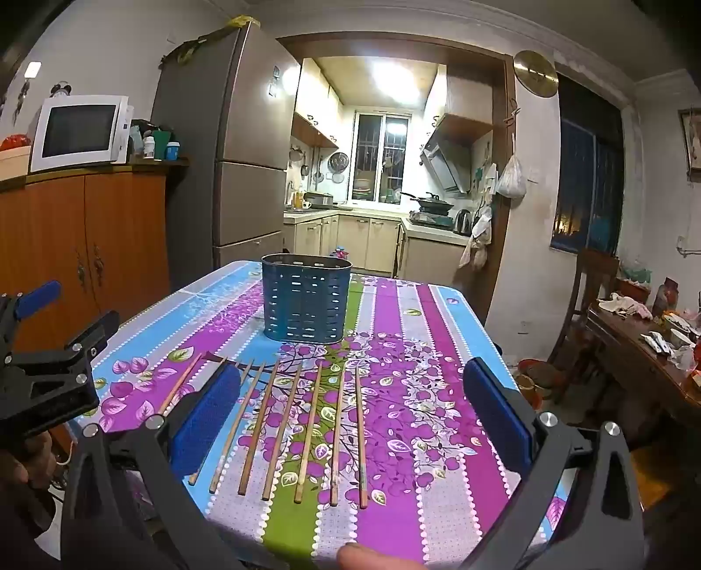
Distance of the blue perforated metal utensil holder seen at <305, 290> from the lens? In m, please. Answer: 0.436 m
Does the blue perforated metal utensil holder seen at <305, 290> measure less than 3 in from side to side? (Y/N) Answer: N
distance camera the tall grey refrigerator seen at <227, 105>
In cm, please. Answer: 80.8 cm
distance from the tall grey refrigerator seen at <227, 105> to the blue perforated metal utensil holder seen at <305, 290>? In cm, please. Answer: 93.1 cm
